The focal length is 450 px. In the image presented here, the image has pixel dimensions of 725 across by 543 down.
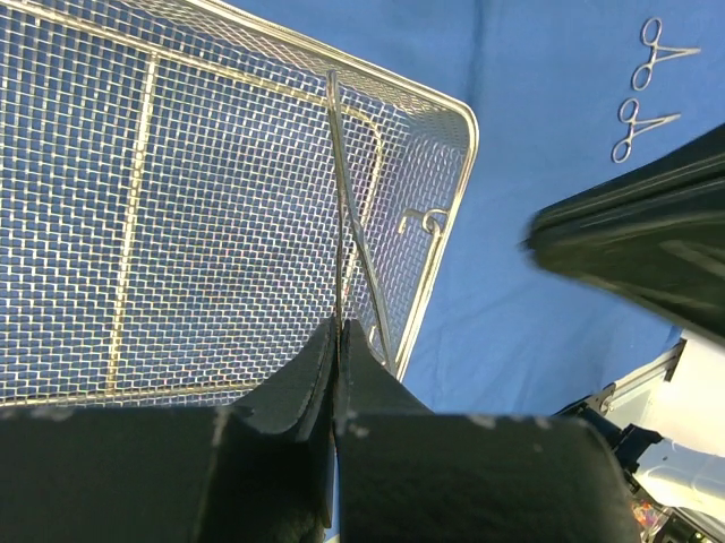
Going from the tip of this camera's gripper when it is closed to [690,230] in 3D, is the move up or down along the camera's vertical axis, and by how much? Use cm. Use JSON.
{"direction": "up", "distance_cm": 3.0}

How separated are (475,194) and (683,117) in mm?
332

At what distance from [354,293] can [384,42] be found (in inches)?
7.03

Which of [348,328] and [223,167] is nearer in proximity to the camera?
[348,328]

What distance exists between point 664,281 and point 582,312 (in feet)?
1.521

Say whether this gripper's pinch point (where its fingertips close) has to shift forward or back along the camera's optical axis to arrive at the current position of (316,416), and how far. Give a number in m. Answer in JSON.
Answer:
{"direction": "back", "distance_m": 0.078}

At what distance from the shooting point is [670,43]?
1.482 ft

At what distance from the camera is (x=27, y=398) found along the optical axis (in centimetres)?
25.7

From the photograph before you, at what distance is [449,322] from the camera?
429 millimetres

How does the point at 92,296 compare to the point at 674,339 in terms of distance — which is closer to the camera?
the point at 92,296

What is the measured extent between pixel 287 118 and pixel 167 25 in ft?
0.261

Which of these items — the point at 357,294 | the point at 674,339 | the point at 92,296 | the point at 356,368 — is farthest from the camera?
the point at 674,339

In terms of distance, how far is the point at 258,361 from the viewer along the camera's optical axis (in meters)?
0.332

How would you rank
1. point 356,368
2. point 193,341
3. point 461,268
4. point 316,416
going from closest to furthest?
point 316,416
point 356,368
point 193,341
point 461,268

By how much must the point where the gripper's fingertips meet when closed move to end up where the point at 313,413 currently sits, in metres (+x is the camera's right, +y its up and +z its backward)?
(-0.003, -0.005, 0.077)

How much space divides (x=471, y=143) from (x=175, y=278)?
7.92 inches

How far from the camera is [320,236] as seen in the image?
31.9cm

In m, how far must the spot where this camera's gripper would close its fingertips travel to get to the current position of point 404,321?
0.164

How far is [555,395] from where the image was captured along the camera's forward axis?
60.7 cm

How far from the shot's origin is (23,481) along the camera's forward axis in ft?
0.097

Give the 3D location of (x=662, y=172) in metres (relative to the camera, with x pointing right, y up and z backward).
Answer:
(0.090, 0.031, -0.131)

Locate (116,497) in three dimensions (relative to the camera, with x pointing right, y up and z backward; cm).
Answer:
(-1.6, -1.5, -2.9)

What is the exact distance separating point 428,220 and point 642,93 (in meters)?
0.340

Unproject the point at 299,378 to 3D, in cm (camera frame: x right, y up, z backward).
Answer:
(-1.2, -2.1, -9.2)

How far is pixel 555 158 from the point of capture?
422 mm

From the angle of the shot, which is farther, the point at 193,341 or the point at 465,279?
the point at 465,279

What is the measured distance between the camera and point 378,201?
33.2 cm
